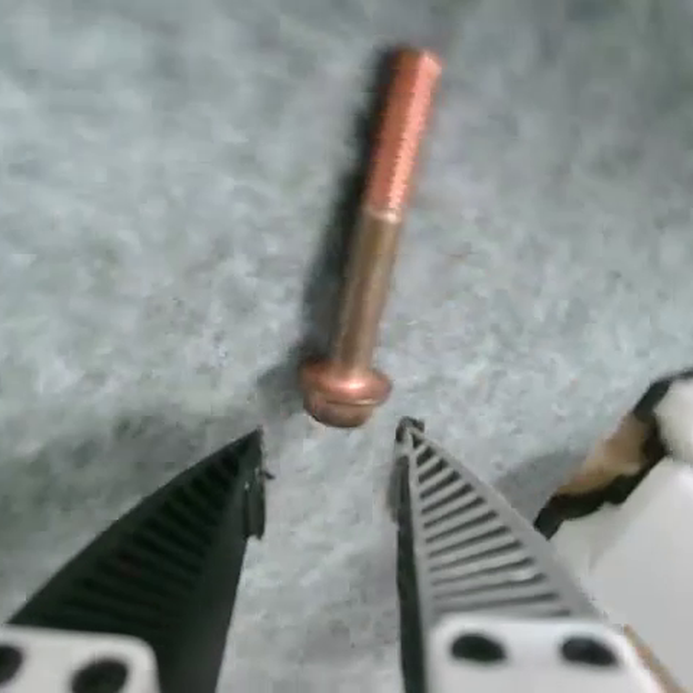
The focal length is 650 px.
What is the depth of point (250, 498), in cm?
11.8
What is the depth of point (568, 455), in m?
0.190
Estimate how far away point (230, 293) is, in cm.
13.1
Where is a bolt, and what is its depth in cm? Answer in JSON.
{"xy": [374, 246], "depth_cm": 12.4}
